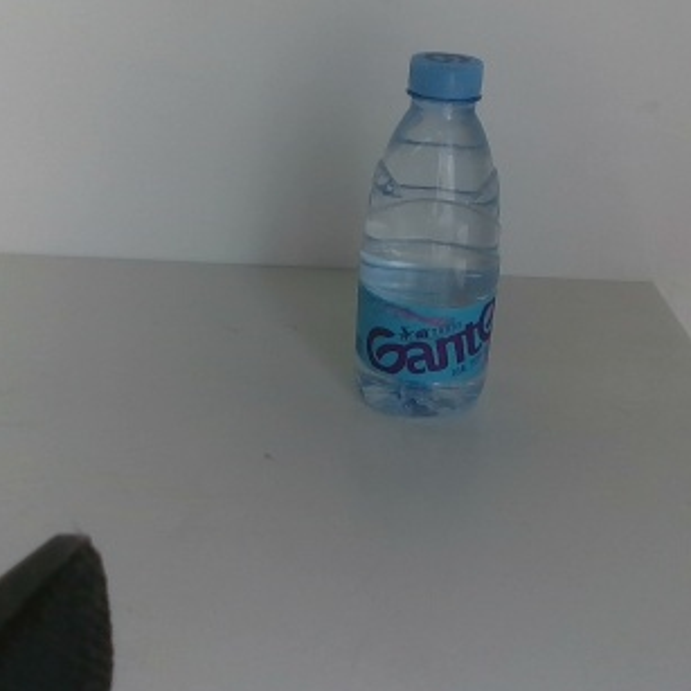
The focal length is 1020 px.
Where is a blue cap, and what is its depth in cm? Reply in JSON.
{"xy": [446, 75], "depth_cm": 45.8}
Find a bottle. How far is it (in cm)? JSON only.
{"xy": [431, 226], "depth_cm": 46.9}
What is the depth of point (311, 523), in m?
0.43
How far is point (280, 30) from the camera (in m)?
0.59
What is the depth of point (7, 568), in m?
0.39
